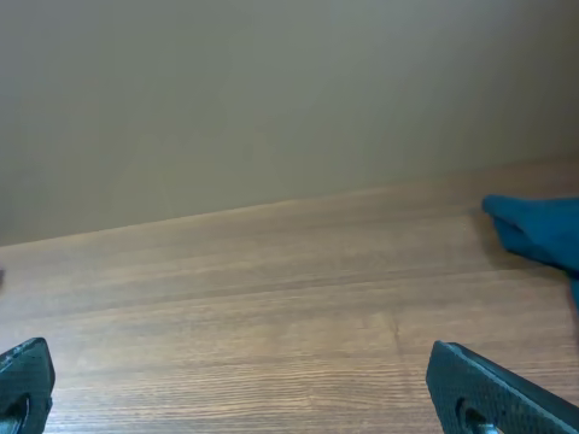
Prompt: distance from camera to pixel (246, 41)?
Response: The depth is 51.0 centimeters.

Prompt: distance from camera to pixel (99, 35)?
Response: The depth is 49.8 centimeters.

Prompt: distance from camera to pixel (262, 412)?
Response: The depth is 29.3 centimeters.

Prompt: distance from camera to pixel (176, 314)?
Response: The depth is 41.5 centimeters.

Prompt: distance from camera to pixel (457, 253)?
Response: The depth is 43.6 centimeters.

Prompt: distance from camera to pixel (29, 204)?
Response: The depth is 62.1 centimeters.

